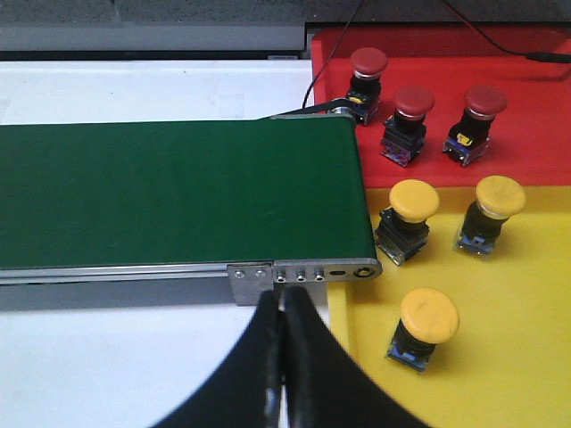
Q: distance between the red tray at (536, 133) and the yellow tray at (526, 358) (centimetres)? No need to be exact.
26 cm.
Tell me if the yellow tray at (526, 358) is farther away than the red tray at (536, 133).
No.
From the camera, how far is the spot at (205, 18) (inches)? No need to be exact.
21 in.
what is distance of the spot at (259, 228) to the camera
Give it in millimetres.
336 mm.
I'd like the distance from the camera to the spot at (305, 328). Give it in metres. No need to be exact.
0.09 m.
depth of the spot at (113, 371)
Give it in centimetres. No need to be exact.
34 cm.
